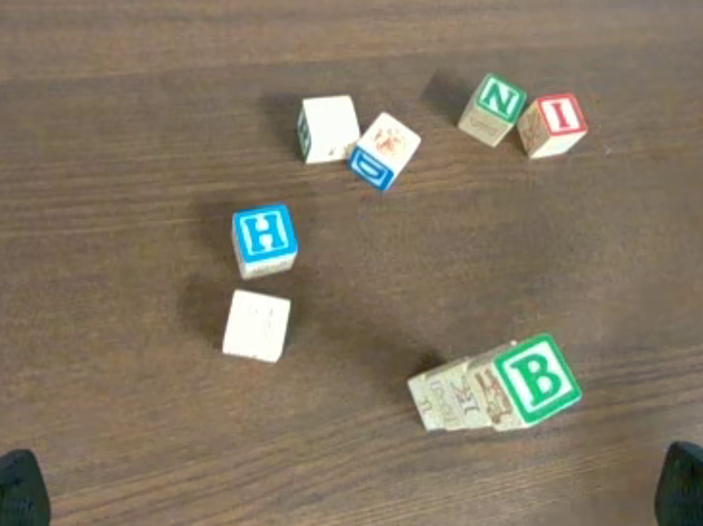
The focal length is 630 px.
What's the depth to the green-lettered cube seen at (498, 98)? The green-lettered cube seen at (498, 98) lies at roughly 40.9 cm from the camera.
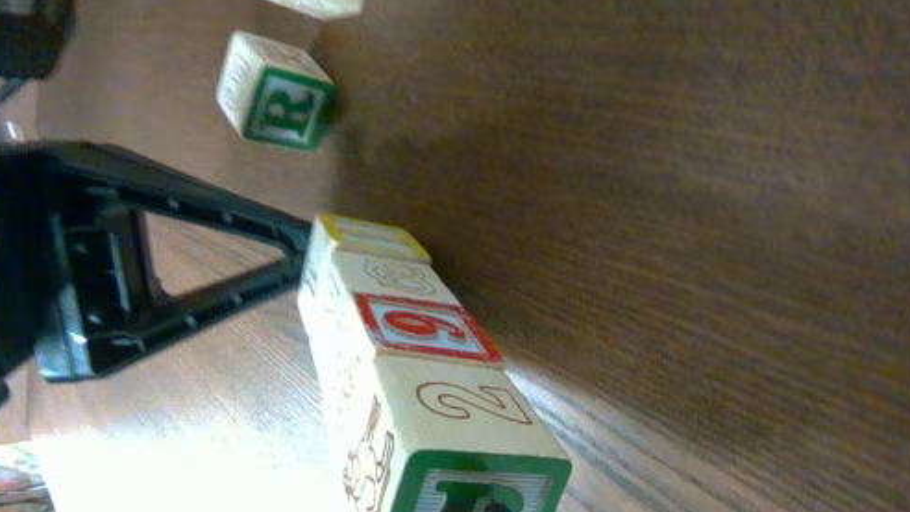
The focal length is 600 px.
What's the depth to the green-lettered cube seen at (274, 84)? The green-lettered cube seen at (274, 84) lies at roughly 21.7 cm from the camera.
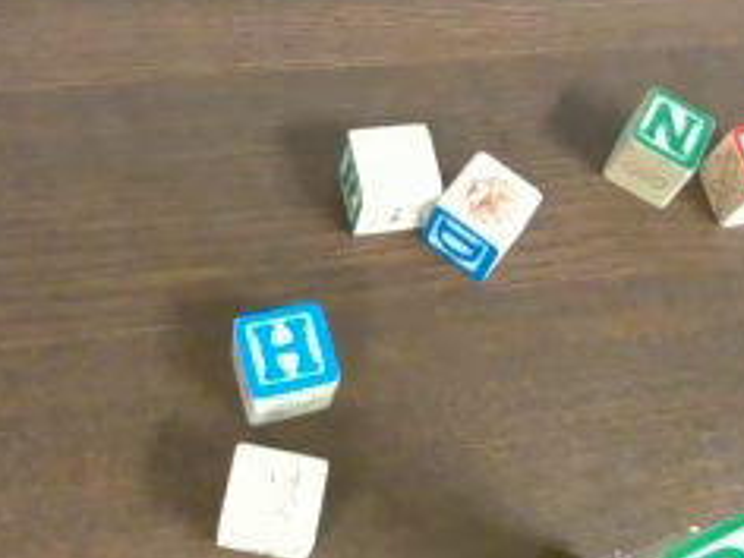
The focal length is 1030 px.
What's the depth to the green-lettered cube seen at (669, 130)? The green-lettered cube seen at (669, 130) lies at roughly 40.9 cm from the camera.
